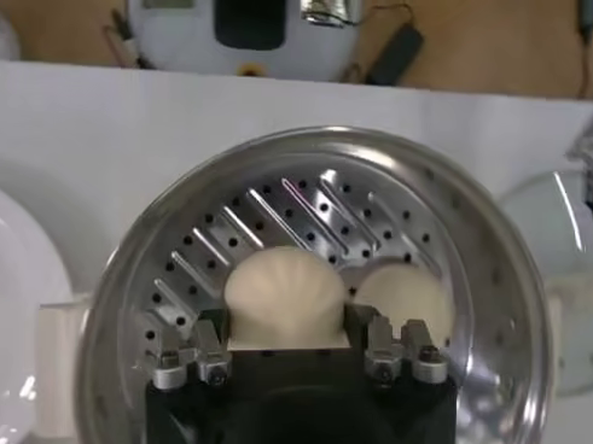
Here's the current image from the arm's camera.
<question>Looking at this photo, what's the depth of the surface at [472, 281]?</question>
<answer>Approximately 321 millimeters</answer>
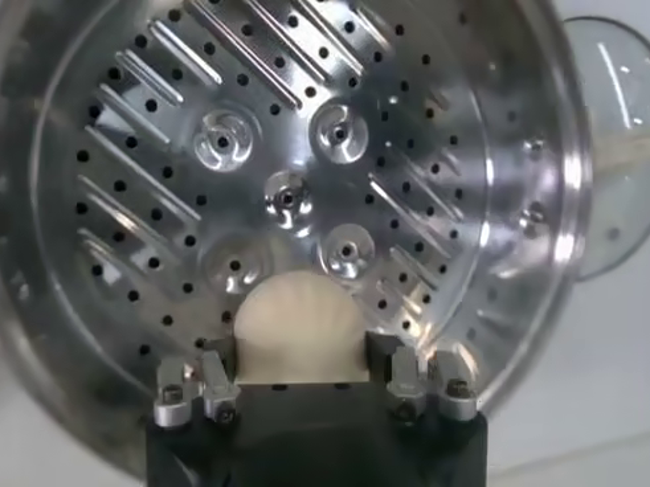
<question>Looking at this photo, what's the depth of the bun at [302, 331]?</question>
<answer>Approximately 223 millimeters</answer>
